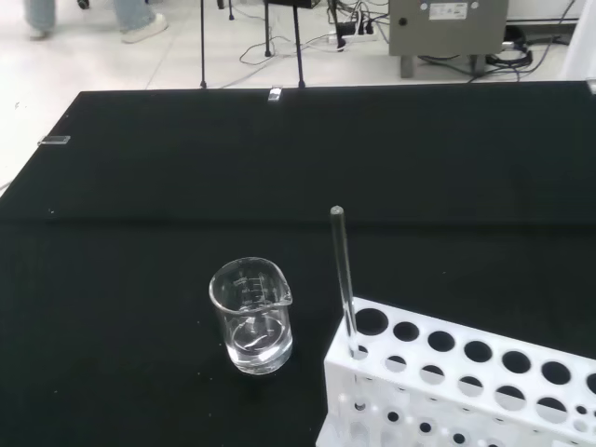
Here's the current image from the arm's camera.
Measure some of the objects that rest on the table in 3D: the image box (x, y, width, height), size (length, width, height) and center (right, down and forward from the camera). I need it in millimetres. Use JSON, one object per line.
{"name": "glass beaker", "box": [210, 257, 82, 118], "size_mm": [66, 66, 99], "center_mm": [-40, 90, 538]}

